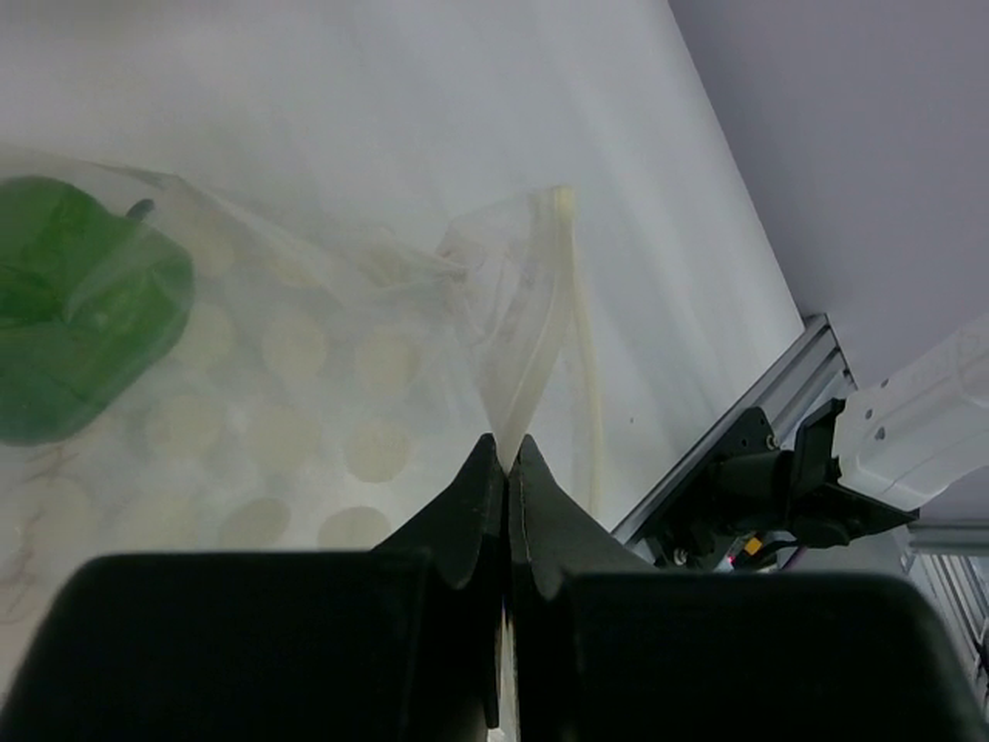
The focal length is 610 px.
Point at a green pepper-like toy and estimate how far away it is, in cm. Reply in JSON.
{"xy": [98, 289], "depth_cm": 24.2}
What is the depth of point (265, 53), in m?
0.33
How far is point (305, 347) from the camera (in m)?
0.30
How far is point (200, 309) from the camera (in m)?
0.27
